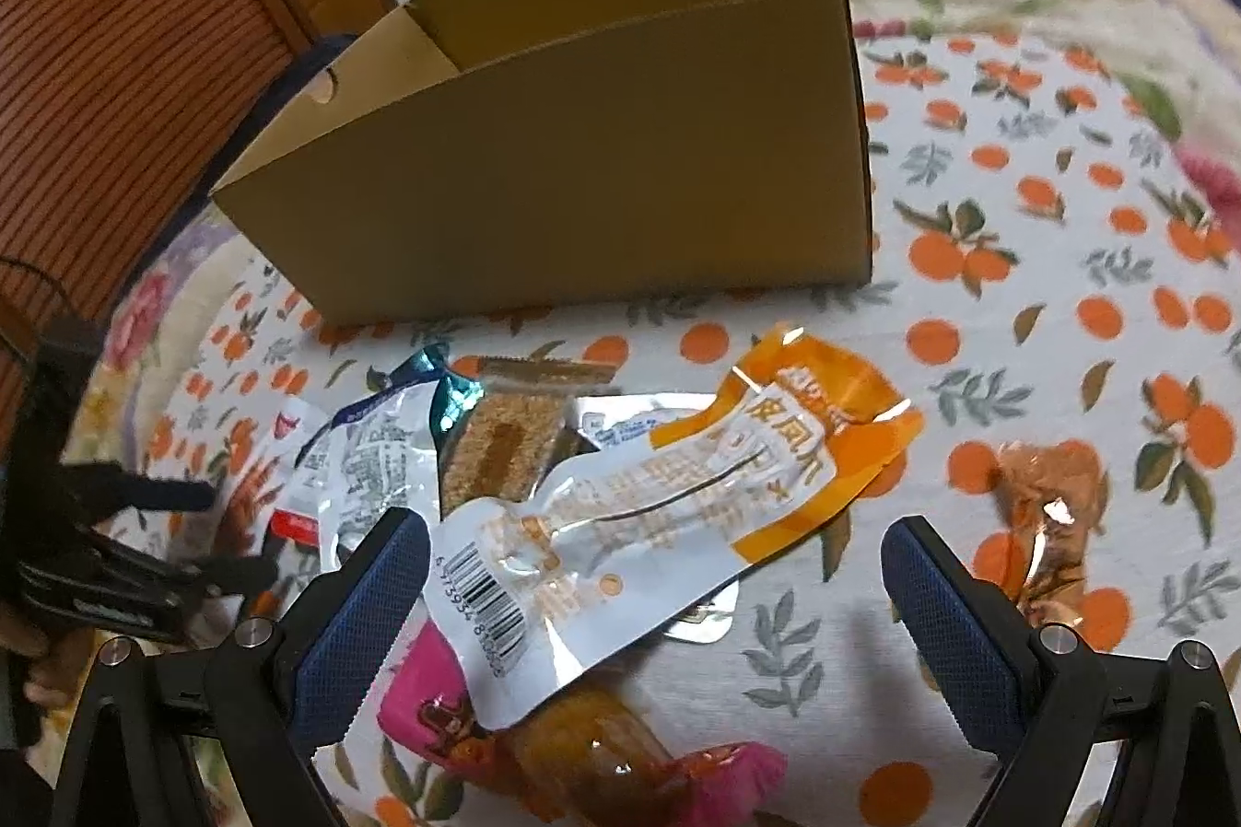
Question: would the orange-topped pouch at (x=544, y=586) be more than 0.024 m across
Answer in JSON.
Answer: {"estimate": true}

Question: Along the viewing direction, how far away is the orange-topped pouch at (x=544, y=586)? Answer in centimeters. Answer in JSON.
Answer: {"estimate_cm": 14.7}

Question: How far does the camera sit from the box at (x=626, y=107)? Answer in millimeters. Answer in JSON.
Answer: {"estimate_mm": 170}

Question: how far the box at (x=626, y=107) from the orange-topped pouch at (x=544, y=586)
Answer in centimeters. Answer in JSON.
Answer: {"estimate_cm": 14.7}

